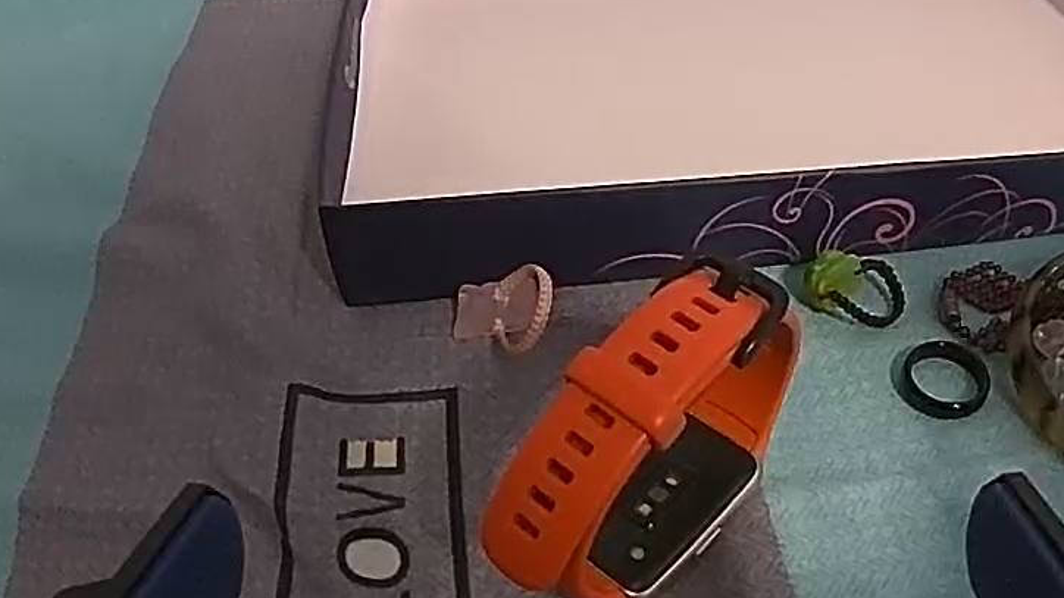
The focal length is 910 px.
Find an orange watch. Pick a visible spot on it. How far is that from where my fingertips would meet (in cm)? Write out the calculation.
Where the fingertips would meet: pixel (600, 469), depth ≈ 13.1 cm
Orange watch: pixel (597, 456), depth ≈ 13.2 cm
Ahead = object depth - fingertip depth = 13.2 - 13.1 = 0.1 cm
Right of the fingertips ≈ 0.0 cm
Down from the fingertips ≈ -0.2 cm
Straight-line distance = √(ahead² + right² + down²) = √(0.1² + 0.0² + (-0.2)²) = 0.2 cm
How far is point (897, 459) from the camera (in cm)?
19.0
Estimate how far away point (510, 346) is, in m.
0.21
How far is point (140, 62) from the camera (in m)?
0.32
